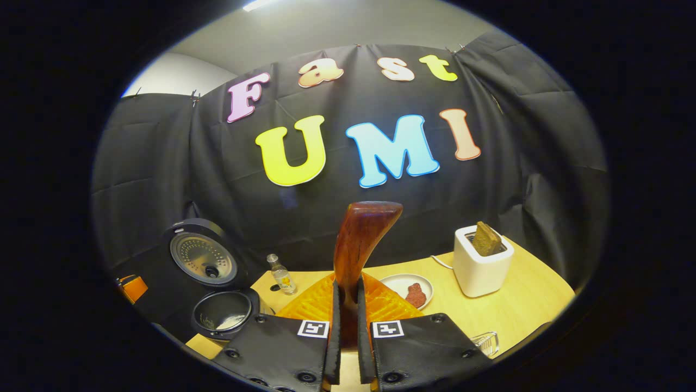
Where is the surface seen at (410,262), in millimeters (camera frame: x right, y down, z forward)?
(244, 279, 615)

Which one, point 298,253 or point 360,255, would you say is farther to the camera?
point 298,253

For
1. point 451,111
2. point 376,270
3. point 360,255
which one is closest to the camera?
point 360,255

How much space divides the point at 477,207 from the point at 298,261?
98.2 centimetres

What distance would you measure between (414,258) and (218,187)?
3.600 ft

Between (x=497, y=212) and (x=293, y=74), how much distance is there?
1.486 m

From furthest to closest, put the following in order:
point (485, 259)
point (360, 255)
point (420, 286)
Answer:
point (420, 286)
point (485, 259)
point (360, 255)

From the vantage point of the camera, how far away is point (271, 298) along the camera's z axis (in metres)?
0.537

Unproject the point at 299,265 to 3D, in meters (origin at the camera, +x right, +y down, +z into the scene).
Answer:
(-0.250, 0.380, 0.799)

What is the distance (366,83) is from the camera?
70.8cm

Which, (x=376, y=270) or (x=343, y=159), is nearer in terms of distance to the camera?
(x=376, y=270)

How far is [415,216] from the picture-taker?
75.6cm

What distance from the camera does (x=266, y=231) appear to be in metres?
0.766

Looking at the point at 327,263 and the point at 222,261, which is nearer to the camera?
the point at 222,261

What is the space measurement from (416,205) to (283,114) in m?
0.815

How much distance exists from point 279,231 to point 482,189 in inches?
42.15

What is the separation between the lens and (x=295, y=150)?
0.733 metres

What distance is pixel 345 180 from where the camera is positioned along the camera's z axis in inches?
29.62

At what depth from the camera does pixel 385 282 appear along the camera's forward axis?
19.88 inches

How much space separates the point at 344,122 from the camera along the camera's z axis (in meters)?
0.729

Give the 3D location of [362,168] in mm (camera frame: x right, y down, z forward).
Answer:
(61, -155, 746)

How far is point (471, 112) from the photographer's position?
68.3 centimetres

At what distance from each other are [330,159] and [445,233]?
2.258 ft
